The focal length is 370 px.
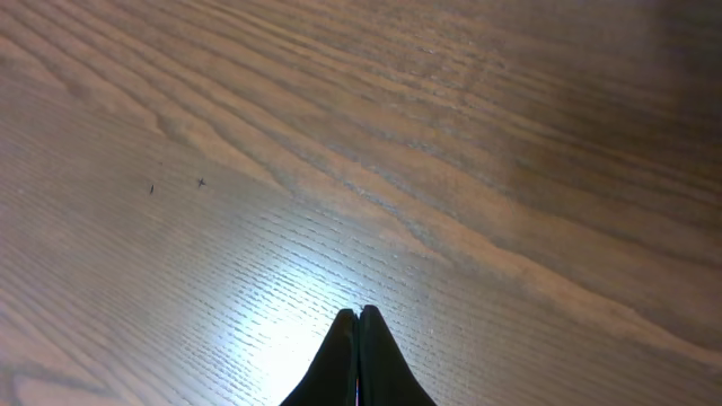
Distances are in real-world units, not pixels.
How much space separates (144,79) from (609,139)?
0.927 feet

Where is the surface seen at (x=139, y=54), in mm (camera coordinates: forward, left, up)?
(246, 148, 100)

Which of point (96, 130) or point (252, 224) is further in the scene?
point (96, 130)

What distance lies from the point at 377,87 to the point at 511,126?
77mm

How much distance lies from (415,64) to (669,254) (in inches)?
6.30

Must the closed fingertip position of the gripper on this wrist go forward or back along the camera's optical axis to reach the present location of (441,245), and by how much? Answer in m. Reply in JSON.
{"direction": "forward", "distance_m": 0.107}

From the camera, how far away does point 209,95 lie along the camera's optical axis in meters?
0.234

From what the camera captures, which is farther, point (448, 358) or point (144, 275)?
point (144, 275)

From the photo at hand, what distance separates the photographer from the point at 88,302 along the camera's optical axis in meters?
0.258

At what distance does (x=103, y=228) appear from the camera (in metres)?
0.254

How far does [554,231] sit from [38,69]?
36.3cm

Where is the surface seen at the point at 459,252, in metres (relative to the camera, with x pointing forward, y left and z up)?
(0.200, -0.056, -0.028)

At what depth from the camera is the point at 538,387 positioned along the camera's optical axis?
0.627 ft

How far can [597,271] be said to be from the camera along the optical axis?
18.4cm

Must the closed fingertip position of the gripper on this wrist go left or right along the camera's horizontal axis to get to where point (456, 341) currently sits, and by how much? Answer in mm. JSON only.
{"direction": "right", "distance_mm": 54}

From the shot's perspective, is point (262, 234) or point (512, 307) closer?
point (512, 307)

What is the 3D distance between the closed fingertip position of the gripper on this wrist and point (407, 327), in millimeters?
121

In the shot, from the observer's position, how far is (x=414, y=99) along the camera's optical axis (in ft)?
0.672

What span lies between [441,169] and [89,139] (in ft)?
0.799

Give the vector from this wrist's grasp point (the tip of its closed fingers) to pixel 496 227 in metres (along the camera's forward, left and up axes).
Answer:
(0.101, -0.075, 0.021)

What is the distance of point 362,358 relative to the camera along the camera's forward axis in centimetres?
7.1

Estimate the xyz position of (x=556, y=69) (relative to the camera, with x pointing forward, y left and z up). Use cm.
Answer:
(18.8, -10.3, 6.8)

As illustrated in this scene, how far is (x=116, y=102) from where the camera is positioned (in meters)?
0.251

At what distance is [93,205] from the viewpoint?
0.256 metres

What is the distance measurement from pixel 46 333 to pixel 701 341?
1.330 ft
